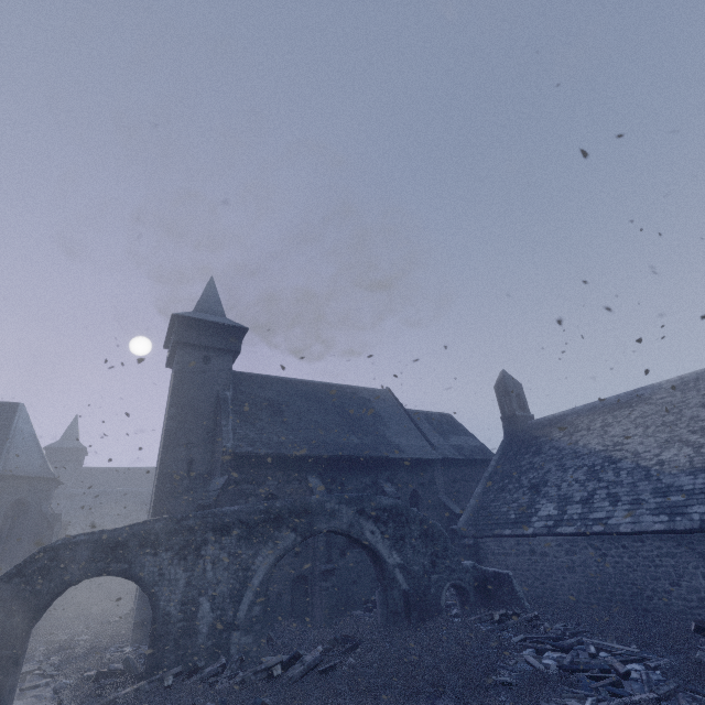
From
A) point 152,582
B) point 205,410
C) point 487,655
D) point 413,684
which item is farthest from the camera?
point 205,410

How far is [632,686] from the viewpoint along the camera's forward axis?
25.1 feet

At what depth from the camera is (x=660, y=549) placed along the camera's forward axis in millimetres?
11977

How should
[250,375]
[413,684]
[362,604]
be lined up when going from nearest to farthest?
[413,684] < [362,604] < [250,375]

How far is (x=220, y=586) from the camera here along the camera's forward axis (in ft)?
36.2

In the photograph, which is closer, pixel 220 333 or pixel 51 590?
pixel 51 590

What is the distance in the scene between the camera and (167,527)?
11078mm

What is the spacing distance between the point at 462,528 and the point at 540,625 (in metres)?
7.47

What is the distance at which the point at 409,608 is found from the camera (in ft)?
42.0

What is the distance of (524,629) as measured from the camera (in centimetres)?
1158

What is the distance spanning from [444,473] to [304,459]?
993cm

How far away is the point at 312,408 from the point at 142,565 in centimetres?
1275

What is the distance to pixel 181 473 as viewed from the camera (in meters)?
17.4

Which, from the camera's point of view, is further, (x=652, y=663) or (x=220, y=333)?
(x=220, y=333)

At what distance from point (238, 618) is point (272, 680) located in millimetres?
2360

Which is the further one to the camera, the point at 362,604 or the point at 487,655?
the point at 362,604

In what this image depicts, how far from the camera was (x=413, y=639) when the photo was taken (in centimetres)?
1134

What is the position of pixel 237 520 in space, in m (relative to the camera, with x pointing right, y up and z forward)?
(-3.92, -5.72, 12.00)

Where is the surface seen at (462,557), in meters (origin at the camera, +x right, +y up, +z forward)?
(5.74, -10.75, 18.45)

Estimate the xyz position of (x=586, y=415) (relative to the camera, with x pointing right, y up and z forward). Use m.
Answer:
(13.23, -3.58, 19.92)

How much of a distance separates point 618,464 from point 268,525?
49.1ft

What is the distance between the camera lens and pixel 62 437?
46.0 m

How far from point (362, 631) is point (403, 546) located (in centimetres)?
316
